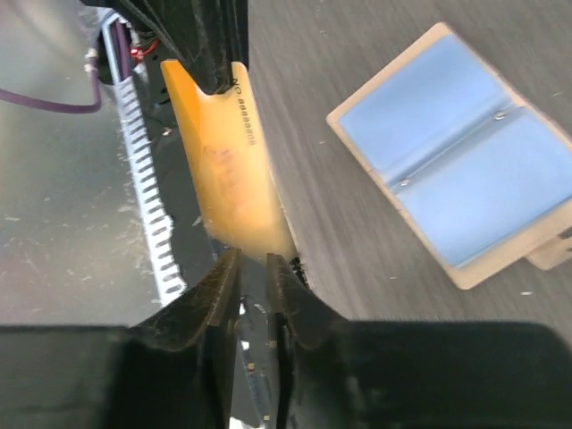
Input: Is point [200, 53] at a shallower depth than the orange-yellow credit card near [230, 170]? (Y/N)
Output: Y
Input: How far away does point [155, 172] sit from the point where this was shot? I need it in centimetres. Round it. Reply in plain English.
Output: Measured from the camera, point [155, 172] is 36 centimetres away.
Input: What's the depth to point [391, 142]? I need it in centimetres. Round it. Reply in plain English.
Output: The estimated depth of point [391, 142] from the camera is 28 centimetres.
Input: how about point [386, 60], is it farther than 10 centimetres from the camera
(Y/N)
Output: Y
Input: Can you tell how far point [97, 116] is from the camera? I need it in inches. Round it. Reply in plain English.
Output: Point [97, 116] is at a depth of 16 inches.
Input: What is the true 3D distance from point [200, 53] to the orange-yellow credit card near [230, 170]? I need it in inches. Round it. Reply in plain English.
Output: The vector from point [200, 53] to the orange-yellow credit card near [230, 170] has a length of 2 inches.
